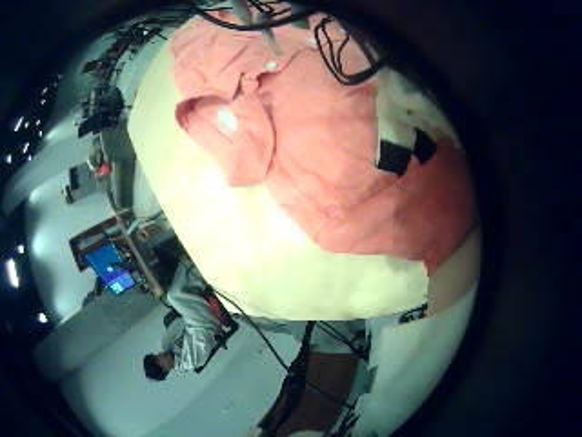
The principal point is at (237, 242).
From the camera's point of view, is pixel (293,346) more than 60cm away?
yes
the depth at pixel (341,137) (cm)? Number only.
9.2
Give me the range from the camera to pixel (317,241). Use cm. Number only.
15.1
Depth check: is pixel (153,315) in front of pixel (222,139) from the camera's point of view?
no
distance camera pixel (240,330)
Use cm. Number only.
190.0
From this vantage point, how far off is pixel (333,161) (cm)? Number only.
10.9
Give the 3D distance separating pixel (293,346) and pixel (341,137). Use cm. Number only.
177.0
